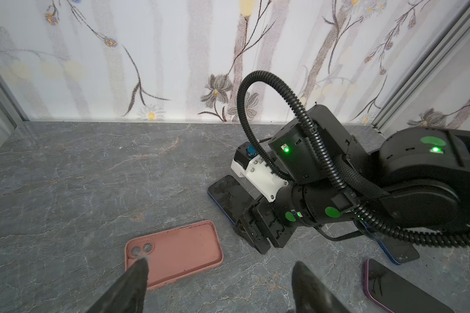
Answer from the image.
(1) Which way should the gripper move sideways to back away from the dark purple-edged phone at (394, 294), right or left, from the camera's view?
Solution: left
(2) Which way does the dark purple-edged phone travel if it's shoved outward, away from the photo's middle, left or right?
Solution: right
